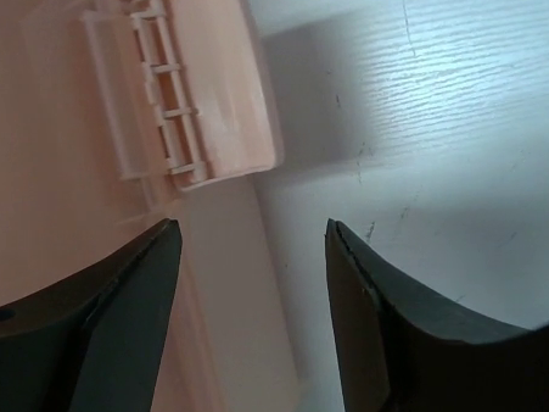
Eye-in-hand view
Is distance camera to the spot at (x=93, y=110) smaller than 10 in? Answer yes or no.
Yes.
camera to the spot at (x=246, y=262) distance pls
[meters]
0.27
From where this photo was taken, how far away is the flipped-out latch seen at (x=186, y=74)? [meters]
0.20
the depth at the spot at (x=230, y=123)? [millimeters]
194
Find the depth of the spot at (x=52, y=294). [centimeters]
9
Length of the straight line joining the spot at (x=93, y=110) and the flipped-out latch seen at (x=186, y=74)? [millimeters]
41
